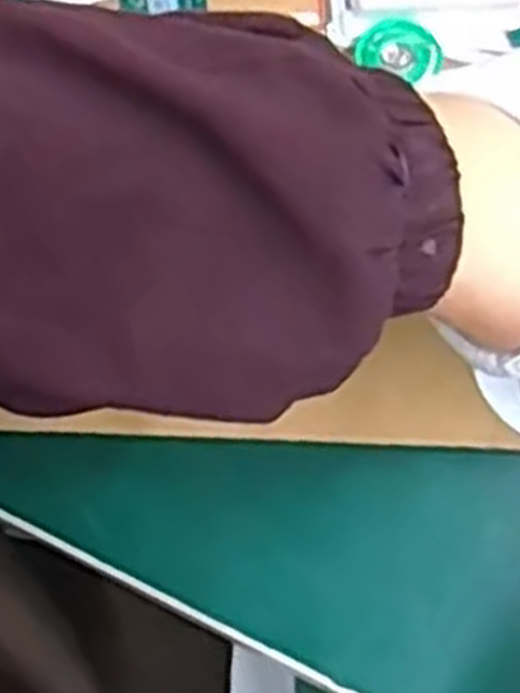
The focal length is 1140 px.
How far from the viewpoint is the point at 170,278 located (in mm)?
211

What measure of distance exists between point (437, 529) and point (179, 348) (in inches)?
5.69

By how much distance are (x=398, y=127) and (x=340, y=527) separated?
142mm

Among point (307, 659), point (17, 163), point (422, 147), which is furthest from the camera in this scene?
point (307, 659)

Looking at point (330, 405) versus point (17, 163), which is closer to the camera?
point (17, 163)

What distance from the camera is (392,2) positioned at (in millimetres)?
375

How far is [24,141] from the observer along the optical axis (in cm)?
19.9

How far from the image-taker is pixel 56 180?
0.661ft

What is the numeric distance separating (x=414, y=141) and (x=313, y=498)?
13.5 centimetres

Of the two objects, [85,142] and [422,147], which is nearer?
[85,142]

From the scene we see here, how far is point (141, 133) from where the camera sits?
0.685 ft

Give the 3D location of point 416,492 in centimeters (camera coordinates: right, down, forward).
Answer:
(4.5, 4.2, 33.6)

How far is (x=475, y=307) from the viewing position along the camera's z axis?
25.3cm

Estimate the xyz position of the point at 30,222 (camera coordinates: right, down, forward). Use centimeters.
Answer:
(-4.1, -2.2, 20.0)

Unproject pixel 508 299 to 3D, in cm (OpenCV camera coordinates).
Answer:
(5.4, -1.1, 25.3)

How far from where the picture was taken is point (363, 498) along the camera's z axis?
1.098ft

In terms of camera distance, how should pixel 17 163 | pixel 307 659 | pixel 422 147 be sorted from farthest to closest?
pixel 307 659 → pixel 422 147 → pixel 17 163

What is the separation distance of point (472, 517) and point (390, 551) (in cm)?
2.6

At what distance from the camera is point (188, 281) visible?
212 millimetres

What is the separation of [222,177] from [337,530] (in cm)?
15.1

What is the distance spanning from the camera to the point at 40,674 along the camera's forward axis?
0.482m

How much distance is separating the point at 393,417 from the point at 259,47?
0.488ft
